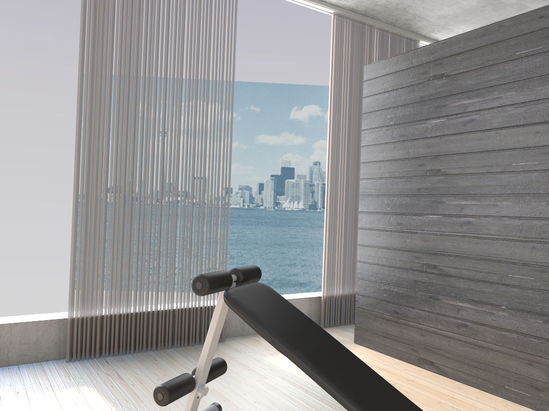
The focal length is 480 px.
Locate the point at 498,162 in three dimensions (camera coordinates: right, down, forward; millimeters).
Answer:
(1281, -246, 2715)

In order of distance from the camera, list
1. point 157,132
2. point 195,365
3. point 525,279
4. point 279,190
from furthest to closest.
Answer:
point 279,190 → point 157,132 → point 195,365 → point 525,279

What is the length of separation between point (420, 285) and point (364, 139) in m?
1.18

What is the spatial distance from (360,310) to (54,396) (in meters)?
2.14

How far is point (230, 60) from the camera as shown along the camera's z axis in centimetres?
356

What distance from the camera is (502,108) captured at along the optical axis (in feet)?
8.88

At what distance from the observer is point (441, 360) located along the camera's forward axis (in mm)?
2987

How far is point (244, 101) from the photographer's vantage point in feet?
108

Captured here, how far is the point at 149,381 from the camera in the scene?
2695 millimetres

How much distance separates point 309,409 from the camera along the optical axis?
2407 millimetres

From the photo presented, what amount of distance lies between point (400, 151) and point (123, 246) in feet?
6.60

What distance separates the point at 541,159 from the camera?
99.1 inches

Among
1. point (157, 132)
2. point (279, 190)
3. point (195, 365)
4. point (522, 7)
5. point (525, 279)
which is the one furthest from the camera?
point (279, 190)

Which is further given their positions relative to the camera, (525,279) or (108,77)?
(108,77)

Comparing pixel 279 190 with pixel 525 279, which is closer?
pixel 525 279

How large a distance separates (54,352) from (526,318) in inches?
110

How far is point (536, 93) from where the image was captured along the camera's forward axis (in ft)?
8.37

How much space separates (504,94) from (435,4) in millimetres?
1634

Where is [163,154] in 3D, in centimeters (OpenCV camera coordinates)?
(-77, -35, 329)

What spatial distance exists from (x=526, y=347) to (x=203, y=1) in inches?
120

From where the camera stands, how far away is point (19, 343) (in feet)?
9.47

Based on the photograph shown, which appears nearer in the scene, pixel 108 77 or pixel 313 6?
pixel 108 77

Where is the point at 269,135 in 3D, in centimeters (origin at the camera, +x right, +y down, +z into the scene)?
(-32, -488, 3289)
